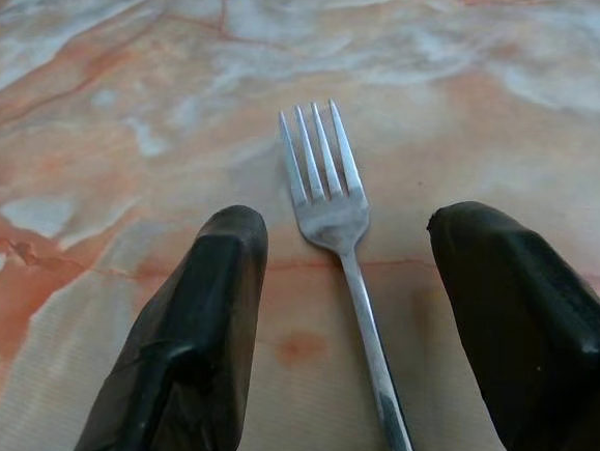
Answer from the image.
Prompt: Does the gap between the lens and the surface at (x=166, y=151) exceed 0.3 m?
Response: No

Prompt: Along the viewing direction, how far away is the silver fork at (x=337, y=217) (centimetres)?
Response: 13.9

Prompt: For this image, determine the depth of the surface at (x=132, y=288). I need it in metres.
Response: 0.139

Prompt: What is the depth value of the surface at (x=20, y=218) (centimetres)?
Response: 16.5

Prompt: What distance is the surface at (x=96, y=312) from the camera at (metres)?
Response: 0.135

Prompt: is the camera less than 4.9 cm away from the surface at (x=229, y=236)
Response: No

